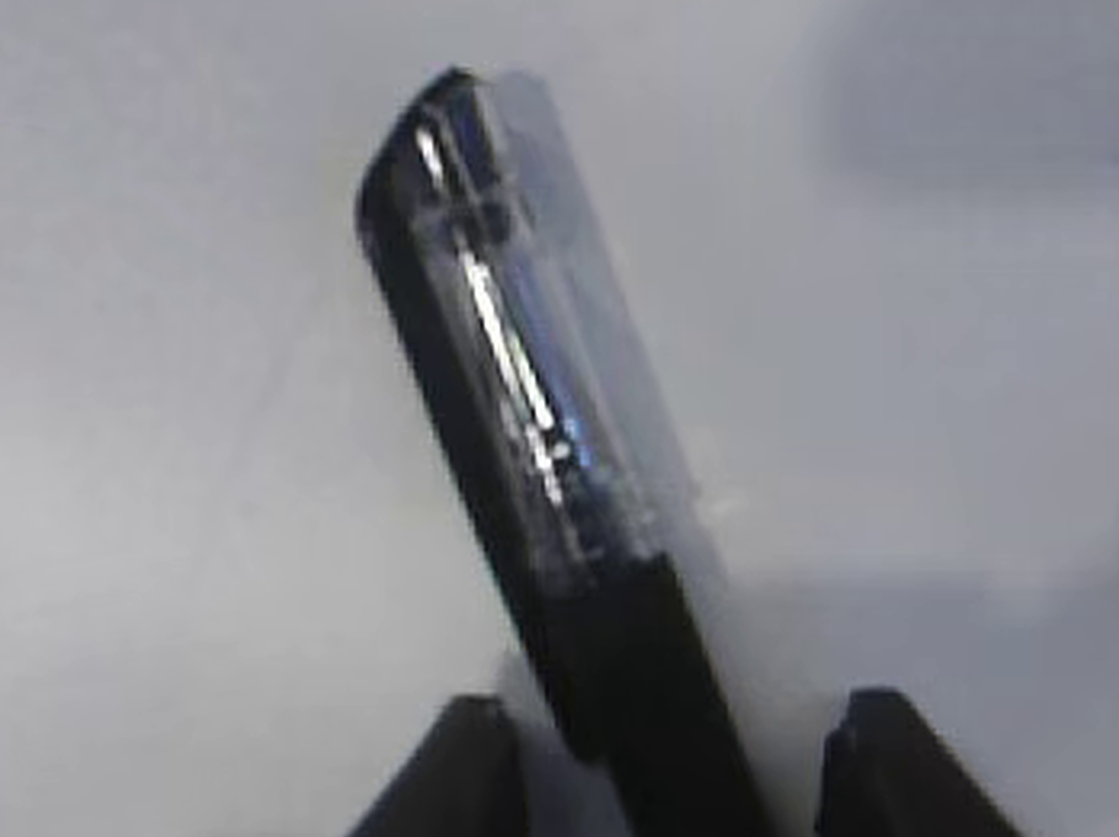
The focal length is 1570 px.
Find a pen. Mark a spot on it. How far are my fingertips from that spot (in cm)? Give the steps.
Where the fingertips would meet: at (668, 741), depth: about 12.1 cm
Pen: at (444, 222), depth: about 12.1 cm
Ahead = object depth - fingertip depth = 12.1 - 12.1 = 0.0 cm
Right of the fingertips: about -1.7 cm
Down from the fingertips: about -4.0 cm
Total distance = sqrt(ahead^2 + right^2 + down^2) = sqrt(0.0^2 + (-1.7)^2 + (-4.0)^2) = 4.3 cm
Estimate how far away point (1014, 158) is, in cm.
12.7
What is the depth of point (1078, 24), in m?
0.13
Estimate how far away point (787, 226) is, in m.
0.13
